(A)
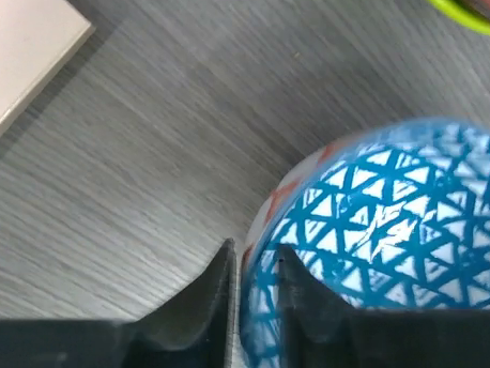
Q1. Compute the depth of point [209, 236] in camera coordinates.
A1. That's 17.8 centimeters.

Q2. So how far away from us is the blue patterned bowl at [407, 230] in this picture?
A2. I'd estimate 16.7 centimeters.

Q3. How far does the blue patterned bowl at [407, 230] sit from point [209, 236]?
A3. I'd say 8.2 centimeters.

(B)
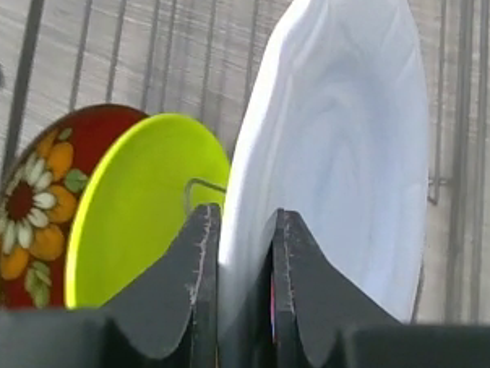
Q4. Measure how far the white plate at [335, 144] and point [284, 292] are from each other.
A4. Somewhere around 8.7 centimeters.

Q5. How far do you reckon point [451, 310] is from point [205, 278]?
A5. About 28.9 centimeters.

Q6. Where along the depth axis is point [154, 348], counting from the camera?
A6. The depth is 6.7 centimeters.

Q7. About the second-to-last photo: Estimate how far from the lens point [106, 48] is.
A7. 14.4 centimeters or so.

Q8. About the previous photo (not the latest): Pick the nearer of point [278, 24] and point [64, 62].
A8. It's point [64, 62].

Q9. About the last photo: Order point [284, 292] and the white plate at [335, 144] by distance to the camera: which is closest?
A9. Point [284, 292] is the nearer one.

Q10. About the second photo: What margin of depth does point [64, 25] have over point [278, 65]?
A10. 37.3 centimeters.

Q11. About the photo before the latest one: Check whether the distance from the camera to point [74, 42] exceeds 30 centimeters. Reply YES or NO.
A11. NO.

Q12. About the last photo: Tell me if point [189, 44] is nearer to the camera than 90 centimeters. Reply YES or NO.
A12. YES.

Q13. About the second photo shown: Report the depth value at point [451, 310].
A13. I'd estimate 35.3 centimeters.

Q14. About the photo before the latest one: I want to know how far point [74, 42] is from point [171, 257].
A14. That's roughly 9.1 centimeters.

